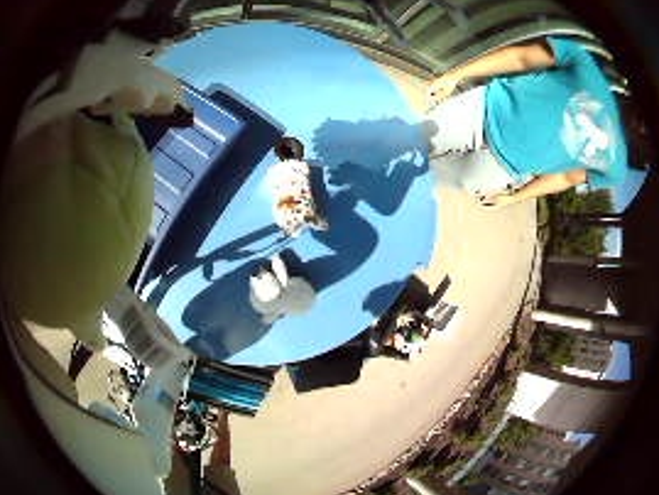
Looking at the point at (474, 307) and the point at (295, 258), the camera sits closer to the point at (295, 258).
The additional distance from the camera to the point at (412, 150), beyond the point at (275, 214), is 204 mm.
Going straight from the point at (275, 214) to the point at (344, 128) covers 318 mm.
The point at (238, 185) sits 366 mm from the camera.
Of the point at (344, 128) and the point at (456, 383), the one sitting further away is the point at (456, 383).
